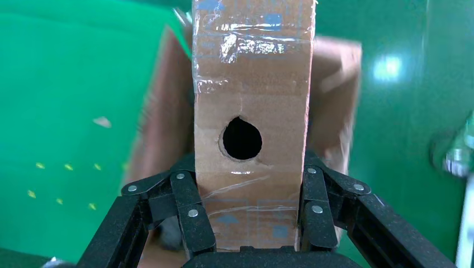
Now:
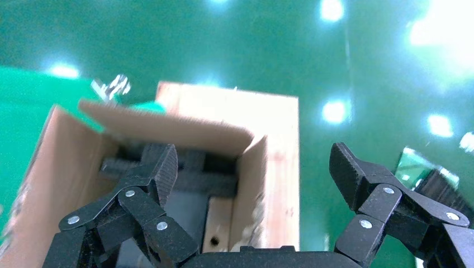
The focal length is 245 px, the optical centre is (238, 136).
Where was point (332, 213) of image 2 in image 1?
[397, 162]
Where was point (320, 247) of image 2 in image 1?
hidden
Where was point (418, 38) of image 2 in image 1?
out of view
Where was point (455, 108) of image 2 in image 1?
out of view
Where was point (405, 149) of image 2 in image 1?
out of view
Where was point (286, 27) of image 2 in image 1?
out of view
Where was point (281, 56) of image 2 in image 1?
out of view
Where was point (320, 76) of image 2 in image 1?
[414, 22]
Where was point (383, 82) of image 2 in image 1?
out of view
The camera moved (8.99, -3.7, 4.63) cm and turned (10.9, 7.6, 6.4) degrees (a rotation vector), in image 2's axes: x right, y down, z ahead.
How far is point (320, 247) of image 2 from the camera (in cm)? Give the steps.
In image 1: hidden, so can't triangulate
Depth ≈ 49.0 cm
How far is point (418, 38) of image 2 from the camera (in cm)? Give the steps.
In image 1: out of view, so can't triangulate
Depth ≈ 60.1 cm
